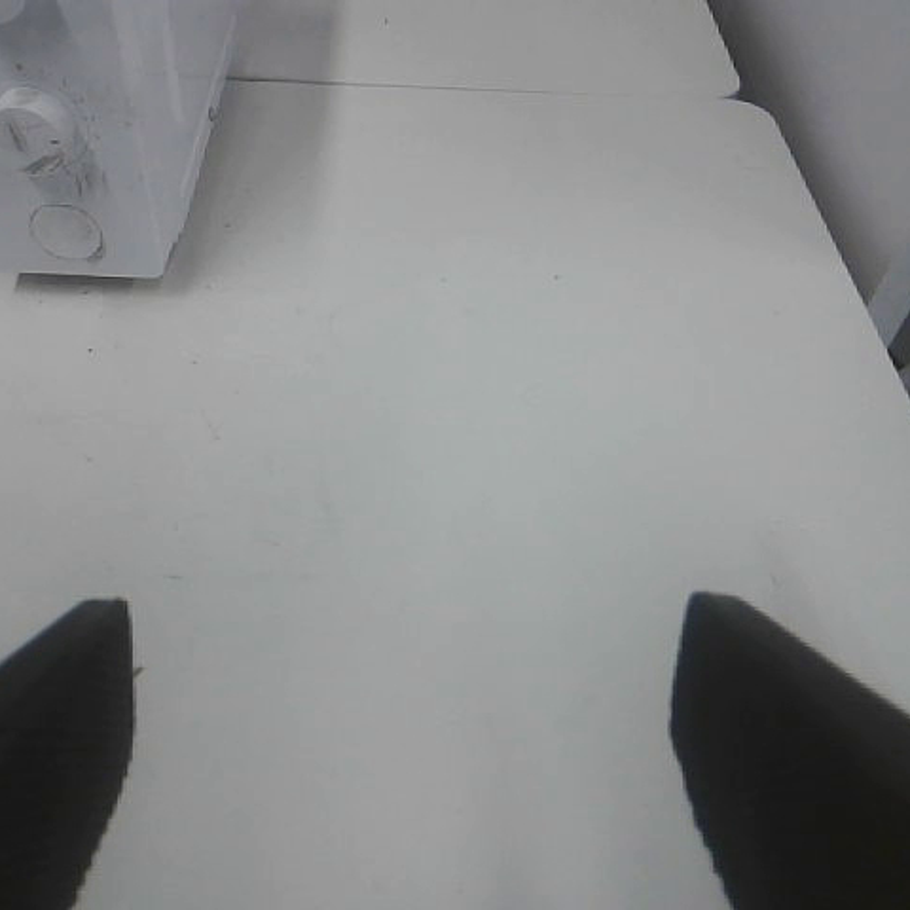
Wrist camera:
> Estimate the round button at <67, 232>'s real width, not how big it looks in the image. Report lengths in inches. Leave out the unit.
1.4
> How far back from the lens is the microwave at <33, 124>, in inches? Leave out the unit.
17.1
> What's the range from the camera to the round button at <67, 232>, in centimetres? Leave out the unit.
49.6
